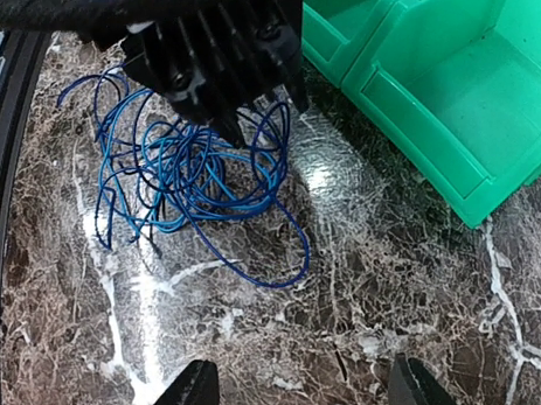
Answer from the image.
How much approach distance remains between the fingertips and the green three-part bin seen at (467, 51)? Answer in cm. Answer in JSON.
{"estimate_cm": 24.7}
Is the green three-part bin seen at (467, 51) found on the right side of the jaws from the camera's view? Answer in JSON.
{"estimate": true}
